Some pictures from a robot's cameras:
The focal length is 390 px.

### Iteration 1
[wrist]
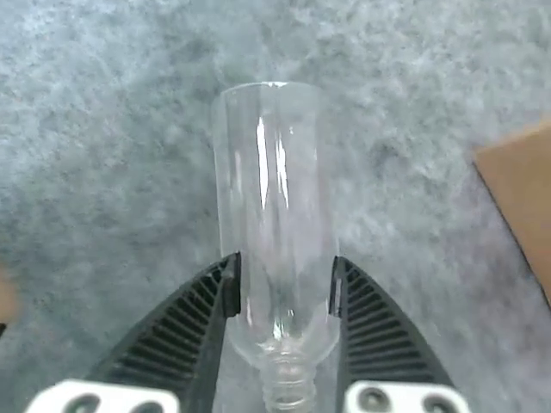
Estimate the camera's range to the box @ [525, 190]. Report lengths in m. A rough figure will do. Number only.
0.16


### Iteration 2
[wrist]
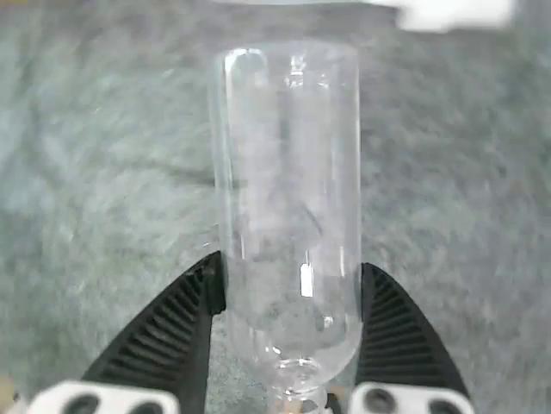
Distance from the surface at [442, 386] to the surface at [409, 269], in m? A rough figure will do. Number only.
0.12

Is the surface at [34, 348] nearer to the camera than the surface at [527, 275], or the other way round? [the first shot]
surface at [34, 348]

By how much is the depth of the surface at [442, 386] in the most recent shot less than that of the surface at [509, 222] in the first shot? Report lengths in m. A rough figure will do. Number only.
0.09

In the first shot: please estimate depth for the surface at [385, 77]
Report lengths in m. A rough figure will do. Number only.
0.18

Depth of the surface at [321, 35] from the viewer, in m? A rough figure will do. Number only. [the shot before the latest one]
0.18

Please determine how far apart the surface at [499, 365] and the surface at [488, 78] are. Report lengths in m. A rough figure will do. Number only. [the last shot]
0.15

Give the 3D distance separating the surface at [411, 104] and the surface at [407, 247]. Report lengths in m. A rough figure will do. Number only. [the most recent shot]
0.07

